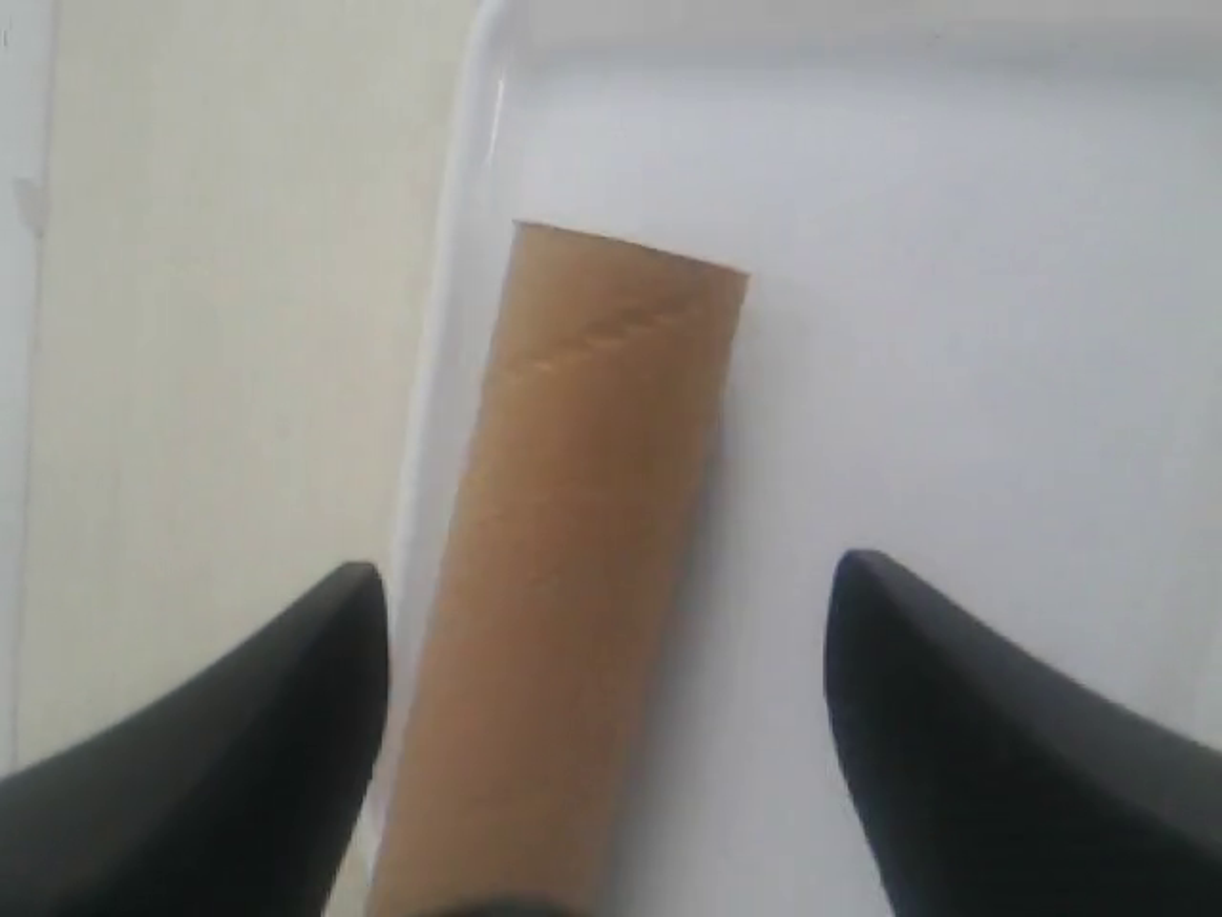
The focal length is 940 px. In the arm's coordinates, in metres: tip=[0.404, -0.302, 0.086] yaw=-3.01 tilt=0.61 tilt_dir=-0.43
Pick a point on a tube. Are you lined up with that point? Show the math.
Tube: pixel (571, 572)
Spot straight below the gripper: (847, 541)
Offset right in the picture ~ -0.029 m
Offset up in the picture ~ 0.003 m
Picture right, in the arm's axes = (cos(yaw), sin(yaw)) = (cos(-3.01), sin(-3.01)) = (-0.991, -0.131)
Picture up, in the arm's axes = (-sin(yaw), cos(yaw)) = (0.131, -0.991)
Move = offset right * picture right + offset up * picture up = -0.029 * (-0.991, -0.131) + 0.003 * (0.131, -0.991) = (0.029, 0.001) m
Goal = tip + move = (0.404, -0.302) + (0.029, 0.001) = (0.433, -0.301) m
Length of the move = sqrt(0.029**2 + 0.001**2) = 0.029 m
Lined up (within 0.02 m)? 0.029 >= 0.02, so no
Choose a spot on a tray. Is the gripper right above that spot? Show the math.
Tray: pixel (919, 289)
Spot straight below the gripper: (847, 541)
Offset right in the picture ~ 0.014 m
Offset up in the picture ~ 0.055 m
Picture right, in the arm's axes = (cos(yaw), sin(yaw)) = (cos(-3.01), sin(-3.01)) = (-0.991, -0.131)
Picture up, in the arm's axes = (-sin(yaw), cos(yaw)) = (0.131, -0.991)
Move = offset right * picture right + offset up * picture up = 0.014 * (-0.991, -0.131) + 0.055 * (0.131, -0.991) = (-0.007, -0.056) m
Goal = tip + move = (0.404, -0.302) + (-0.007, -0.056) = (0.397, -0.358) m
Length of the move = sqrt((-0.007)**2 + (-0.056)**2) = 0.056 m
Lined up (within 0.02 m)? 0.056 >= 0.02, so no
